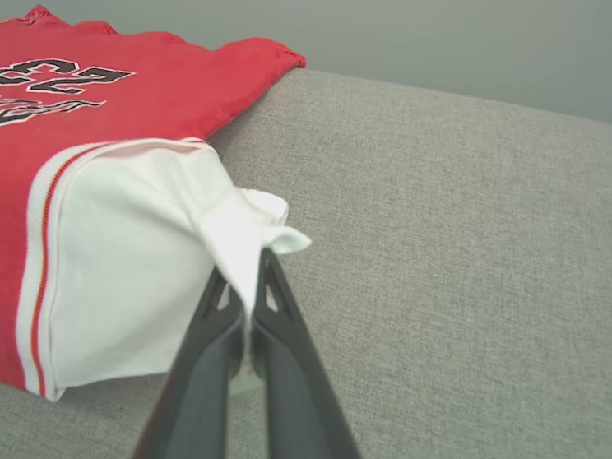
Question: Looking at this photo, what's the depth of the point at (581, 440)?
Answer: about 207 mm

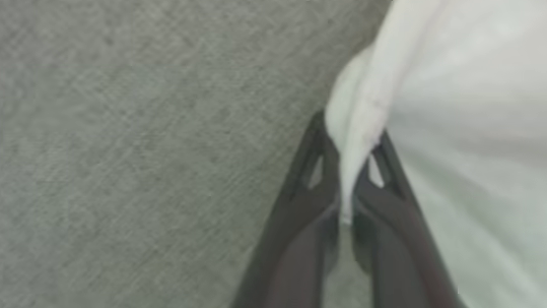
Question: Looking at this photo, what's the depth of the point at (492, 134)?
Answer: about 112 mm

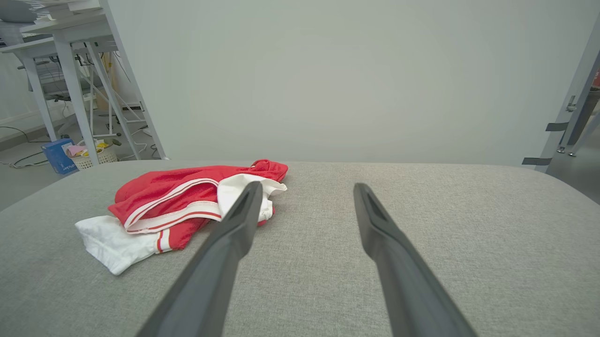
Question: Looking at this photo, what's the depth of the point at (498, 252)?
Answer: about 247 mm

